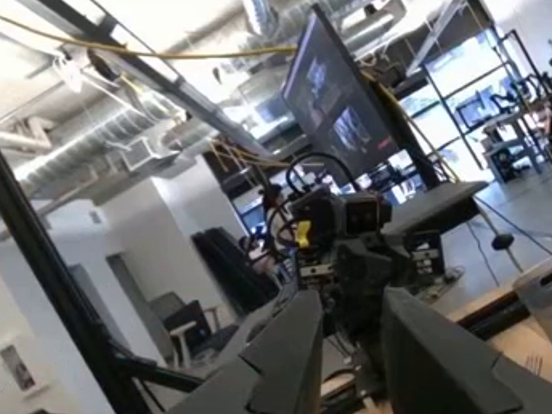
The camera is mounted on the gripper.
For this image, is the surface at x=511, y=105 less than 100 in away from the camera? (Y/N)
N.
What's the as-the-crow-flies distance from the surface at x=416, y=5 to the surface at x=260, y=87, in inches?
69.8 in.
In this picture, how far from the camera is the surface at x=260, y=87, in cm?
502.0 cm.
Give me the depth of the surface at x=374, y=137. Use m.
1.170 m.
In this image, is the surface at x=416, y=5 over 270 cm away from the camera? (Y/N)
Y.
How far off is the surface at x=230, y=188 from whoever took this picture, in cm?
530.1 cm.
